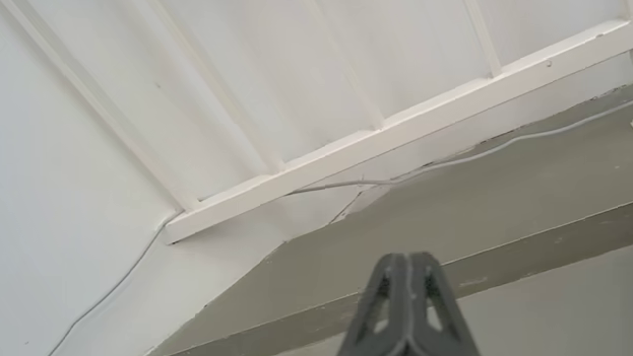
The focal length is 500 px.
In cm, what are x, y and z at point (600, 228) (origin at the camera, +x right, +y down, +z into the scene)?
(37.7, 6.5, 60.9)

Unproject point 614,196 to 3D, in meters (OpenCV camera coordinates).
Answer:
(0.392, 0.022, 0.606)

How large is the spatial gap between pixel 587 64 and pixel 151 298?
0.816 m

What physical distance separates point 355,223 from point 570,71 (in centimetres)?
45.7

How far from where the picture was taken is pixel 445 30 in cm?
89.4

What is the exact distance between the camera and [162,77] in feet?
2.954

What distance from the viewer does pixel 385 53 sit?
0.938 metres

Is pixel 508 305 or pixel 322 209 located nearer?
pixel 508 305

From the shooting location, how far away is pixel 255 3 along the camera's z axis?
933 mm

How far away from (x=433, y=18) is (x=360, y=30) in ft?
0.437

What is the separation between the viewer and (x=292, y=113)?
103.0 centimetres

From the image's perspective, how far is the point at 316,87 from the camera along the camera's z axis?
0.993m

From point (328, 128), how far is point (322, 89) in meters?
0.082

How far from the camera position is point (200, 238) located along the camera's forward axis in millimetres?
966

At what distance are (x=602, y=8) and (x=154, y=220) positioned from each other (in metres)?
0.862

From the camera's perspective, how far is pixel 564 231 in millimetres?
624

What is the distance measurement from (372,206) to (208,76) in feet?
1.229

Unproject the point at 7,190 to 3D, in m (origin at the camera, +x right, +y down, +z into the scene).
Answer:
(-0.462, 0.021, 0.816)

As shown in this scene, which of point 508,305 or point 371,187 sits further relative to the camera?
point 371,187

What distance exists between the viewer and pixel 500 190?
29.93 inches
